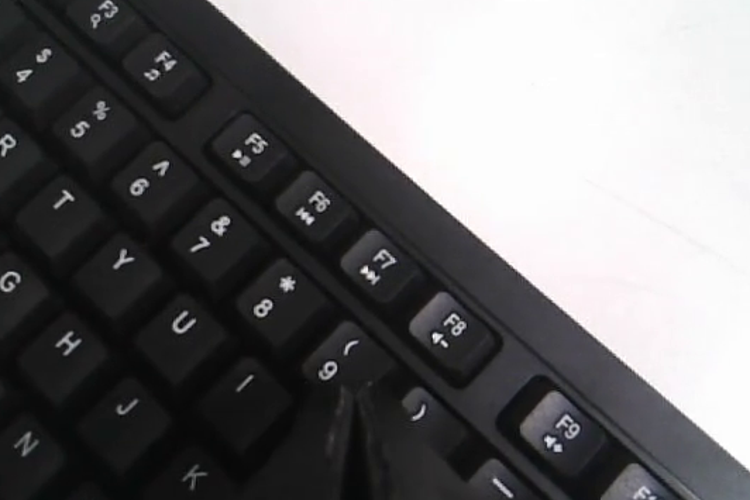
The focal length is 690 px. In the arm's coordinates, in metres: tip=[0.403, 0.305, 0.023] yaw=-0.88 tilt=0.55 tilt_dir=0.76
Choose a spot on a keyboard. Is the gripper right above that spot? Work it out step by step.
Keyboard: at (150, 245)
Going straight down, the gripper lands at: (353, 467)
Offset right in the image ~ -0.043 m
Offset up in the image ~ 0.045 m
Image right, in the arm's axes = (cos(yaw), sin(yaw)) = (cos(-0.88), sin(-0.88)) = (0.637, -0.771)
Image up, in the arm's axes = (-sin(yaw), cos(yaw)) = (0.771, 0.637)
Move = offset right * image right + offset up * image up = -0.043 * (0.637, -0.771) + 0.045 * (0.771, 0.637) = (0.007, 0.062) m
New position = tip + move = (0.403, 0.305) + (0.007, 0.062) = (0.410, 0.367) m
Distance to move = sqrt(0.007**2 + 0.062**2) = 0.062 m
Lined up (within 0.02 m)? 0.062 >= 0.02, so no
